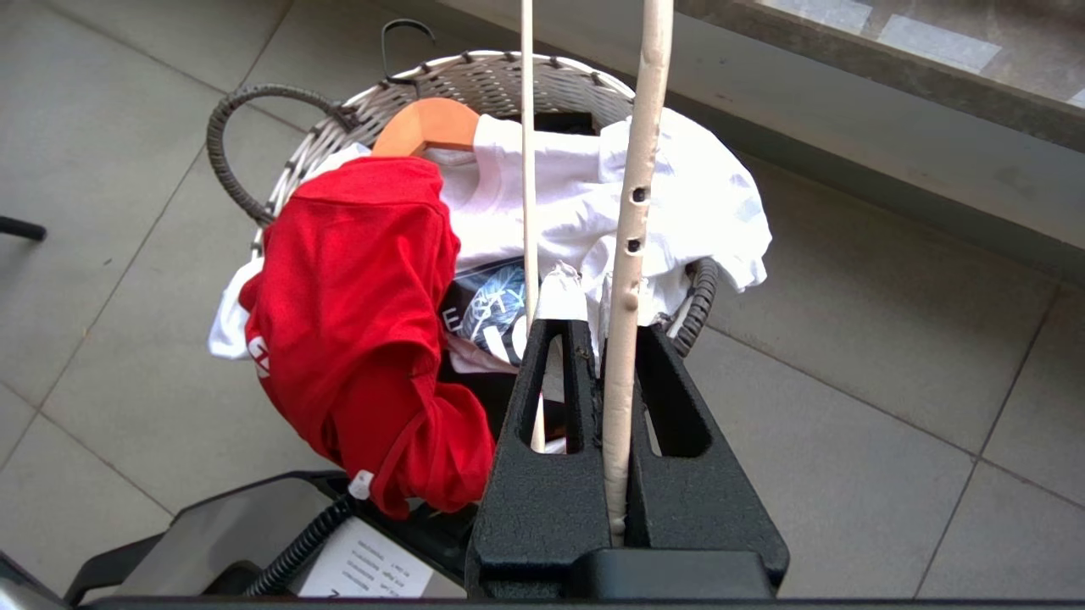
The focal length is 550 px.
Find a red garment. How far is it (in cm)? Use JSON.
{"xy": [341, 299], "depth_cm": 35.1}
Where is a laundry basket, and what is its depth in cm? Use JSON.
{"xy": [472, 77], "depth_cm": 47.7}
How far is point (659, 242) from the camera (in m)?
0.363
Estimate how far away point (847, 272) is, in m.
0.687
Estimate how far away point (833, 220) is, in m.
0.700
